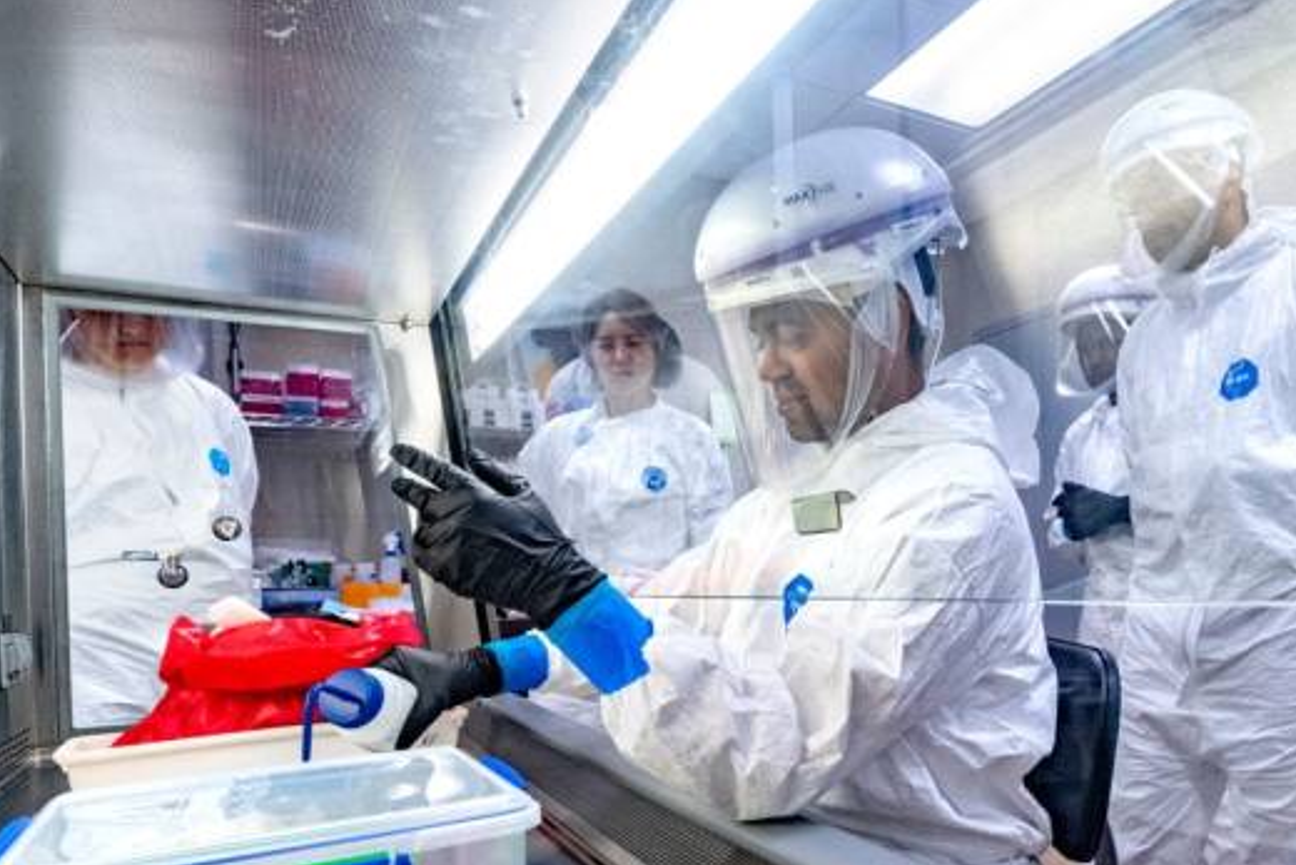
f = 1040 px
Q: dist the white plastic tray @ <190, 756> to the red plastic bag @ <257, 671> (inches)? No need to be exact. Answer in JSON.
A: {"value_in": 5}
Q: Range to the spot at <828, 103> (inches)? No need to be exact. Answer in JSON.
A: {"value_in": 34}
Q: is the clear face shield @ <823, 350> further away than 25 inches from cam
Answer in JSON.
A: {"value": true}
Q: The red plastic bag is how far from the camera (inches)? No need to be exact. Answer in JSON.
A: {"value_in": 35}
